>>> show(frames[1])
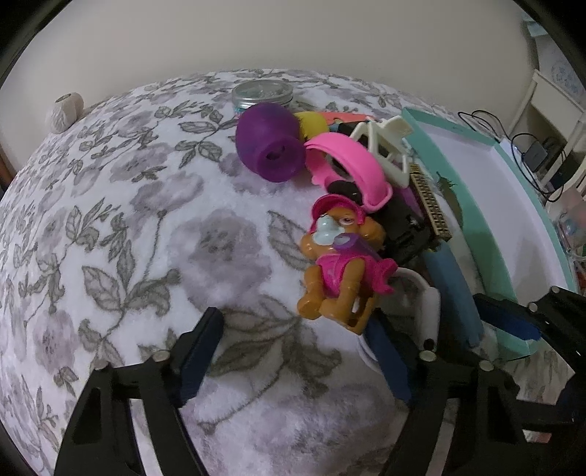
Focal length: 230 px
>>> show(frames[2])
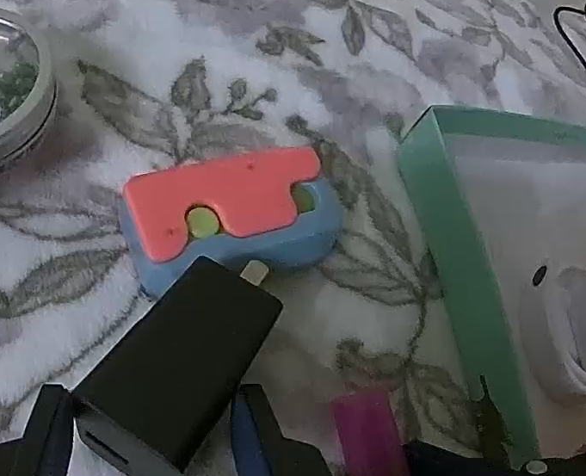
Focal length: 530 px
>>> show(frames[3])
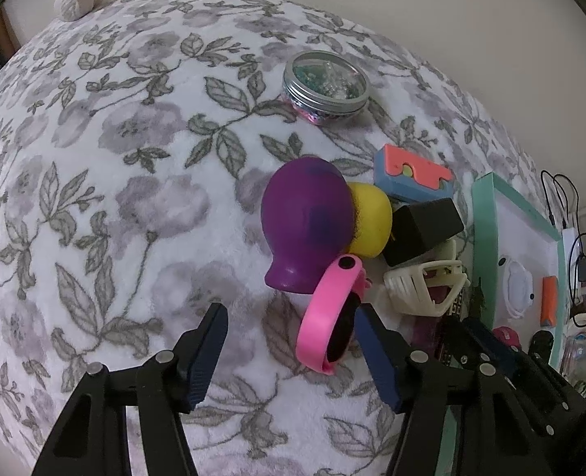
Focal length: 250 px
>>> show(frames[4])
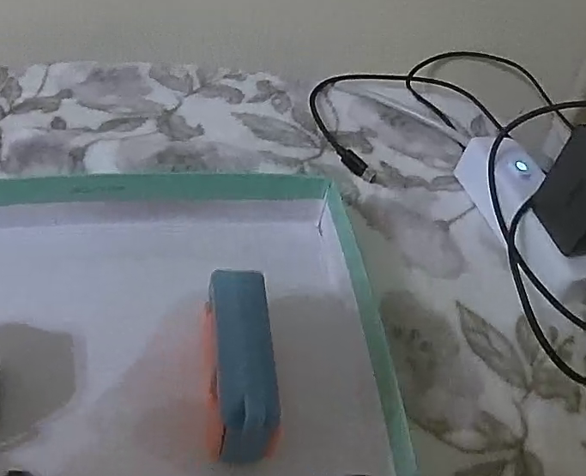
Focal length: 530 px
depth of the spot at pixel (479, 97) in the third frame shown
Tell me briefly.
282 mm.
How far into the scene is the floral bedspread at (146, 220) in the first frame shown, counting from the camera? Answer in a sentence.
That's 145 mm.
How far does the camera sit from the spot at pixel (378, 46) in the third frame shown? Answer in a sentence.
The depth is 241 mm.
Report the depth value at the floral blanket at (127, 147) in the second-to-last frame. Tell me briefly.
149 mm or so.
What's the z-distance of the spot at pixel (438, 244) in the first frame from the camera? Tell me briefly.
Depth: 114 mm.
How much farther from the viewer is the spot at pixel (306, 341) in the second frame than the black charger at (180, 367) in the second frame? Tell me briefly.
58 mm.
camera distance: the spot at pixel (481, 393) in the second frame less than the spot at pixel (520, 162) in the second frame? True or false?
True
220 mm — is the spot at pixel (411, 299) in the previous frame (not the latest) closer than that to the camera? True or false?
True
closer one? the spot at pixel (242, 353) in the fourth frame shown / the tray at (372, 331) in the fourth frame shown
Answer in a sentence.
The spot at pixel (242, 353) in the fourth frame shown is closest.
